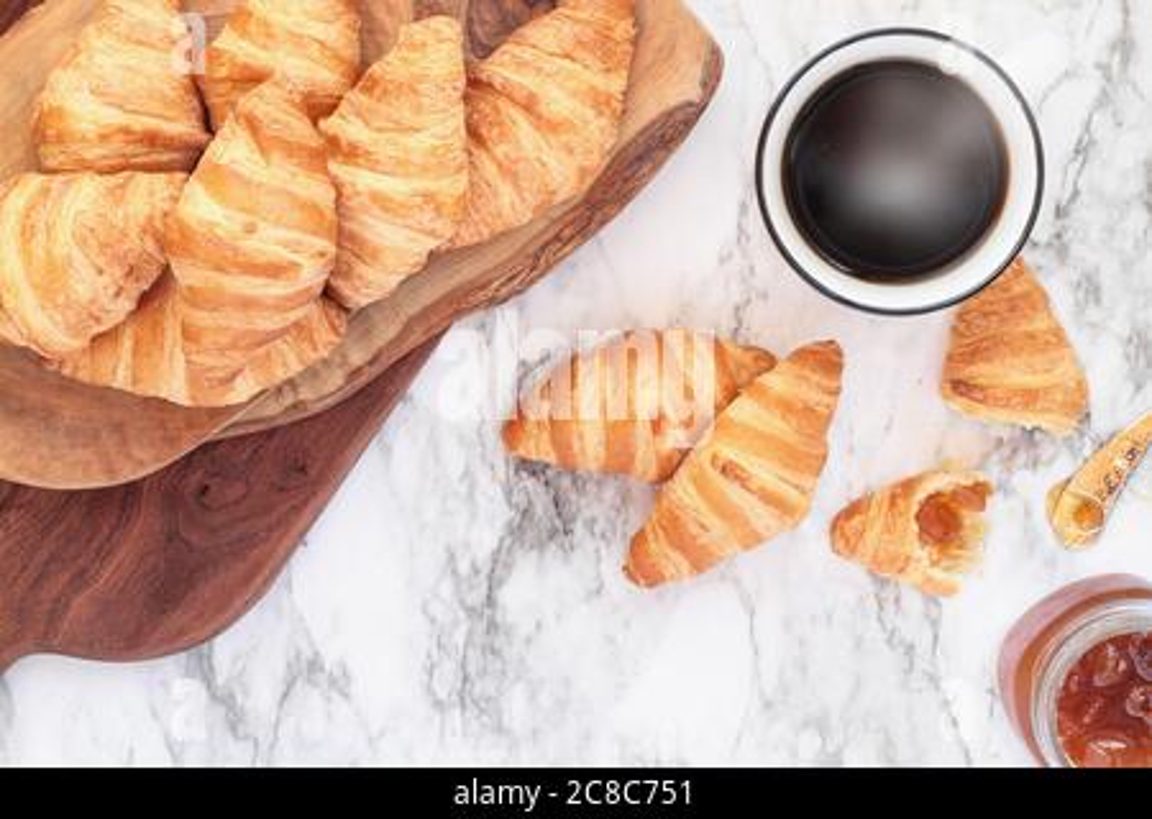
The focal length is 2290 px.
The white enamel mug at (994, 236) lies at a distance from the spot at pixel (282, 518) of about 9.6 inches.
The range from the camera to the white enamel mug at (994, 236) is 27.2 inches.
Of the spot at pixel (948, 490) and the spot at pixel (80, 180), the one in front from the camera's view is the spot at pixel (80, 180).
The estimated depth of the mug rim from the camera is 27.1 inches.
Looking through the camera, the black coffee in mug at (894, 170) is about 27.5 inches away.
